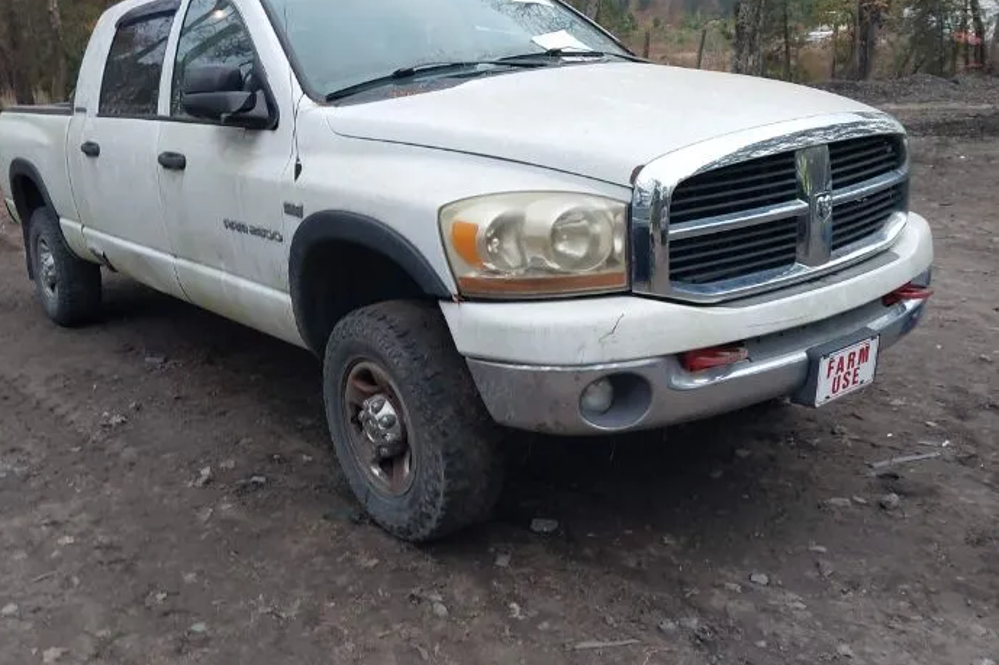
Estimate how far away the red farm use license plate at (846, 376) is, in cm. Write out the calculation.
Endpoints: (877, 337), (814, 406)
Real span ≈ 29.0 cm
Apparent span = sqrt((877 - 814)^2 + (406 - 337)^2) = 93 px
Focal length ≈ 960 px
Distance = focal length * real span / apparent span = 960 * 29.0 / 93 = 299.4 cm
